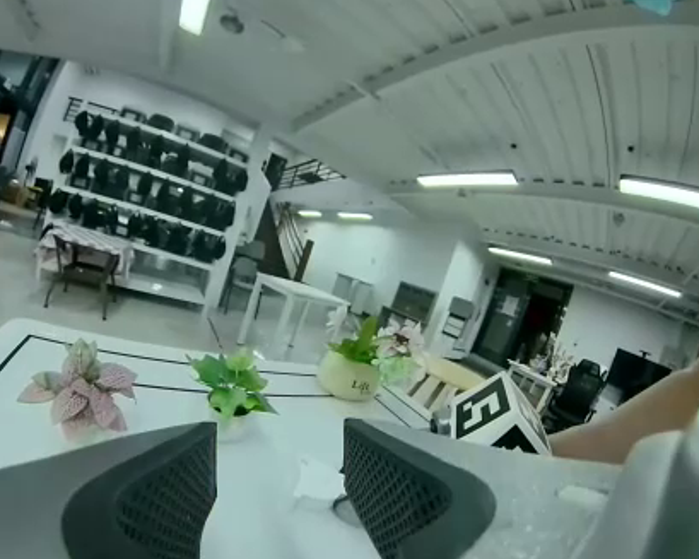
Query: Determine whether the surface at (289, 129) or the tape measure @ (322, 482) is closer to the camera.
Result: The tape measure @ (322, 482).
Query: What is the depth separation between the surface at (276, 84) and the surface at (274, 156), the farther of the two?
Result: 338 cm.
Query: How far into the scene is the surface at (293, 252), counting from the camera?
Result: 572 cm.
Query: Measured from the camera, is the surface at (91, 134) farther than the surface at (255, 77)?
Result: No.
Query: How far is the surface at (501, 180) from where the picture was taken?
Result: 259 cm.
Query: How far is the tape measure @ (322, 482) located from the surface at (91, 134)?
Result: 325 cm.
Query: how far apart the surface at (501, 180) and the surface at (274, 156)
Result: 523 cm.
